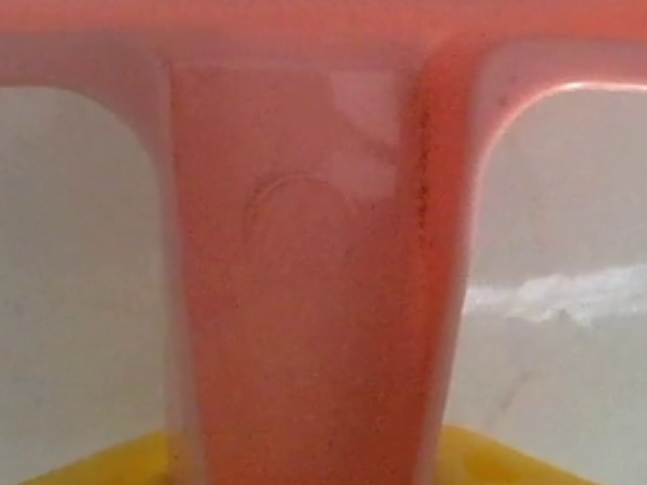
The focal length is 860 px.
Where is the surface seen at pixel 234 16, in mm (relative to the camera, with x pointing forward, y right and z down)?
(90, -9, -24)

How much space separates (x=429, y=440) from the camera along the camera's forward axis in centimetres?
7.9

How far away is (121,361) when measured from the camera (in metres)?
0.107

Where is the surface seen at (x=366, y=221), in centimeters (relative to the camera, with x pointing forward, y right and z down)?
(7.3, 0.4, -0.2)

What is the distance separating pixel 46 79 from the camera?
6.3cm

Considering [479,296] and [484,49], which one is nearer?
[484,49]

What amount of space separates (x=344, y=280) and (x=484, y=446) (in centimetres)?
2.7

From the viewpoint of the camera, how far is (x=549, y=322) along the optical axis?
0.379ft

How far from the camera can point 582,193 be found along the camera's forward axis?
0.110 meters

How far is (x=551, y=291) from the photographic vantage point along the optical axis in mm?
114

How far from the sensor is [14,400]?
0.347ft

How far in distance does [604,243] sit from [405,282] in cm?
4.9

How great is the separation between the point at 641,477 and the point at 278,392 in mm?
73

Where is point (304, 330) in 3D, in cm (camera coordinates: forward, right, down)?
(7.5, -0.2, 0.7)

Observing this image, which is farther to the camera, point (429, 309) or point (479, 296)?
point (479, 296)

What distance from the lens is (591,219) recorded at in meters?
0.112

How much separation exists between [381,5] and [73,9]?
0.034 m

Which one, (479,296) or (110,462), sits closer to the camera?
(110,462)

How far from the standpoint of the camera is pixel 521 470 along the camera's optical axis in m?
0.085

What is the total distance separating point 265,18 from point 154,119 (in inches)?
1.19

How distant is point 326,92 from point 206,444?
32 millimetres
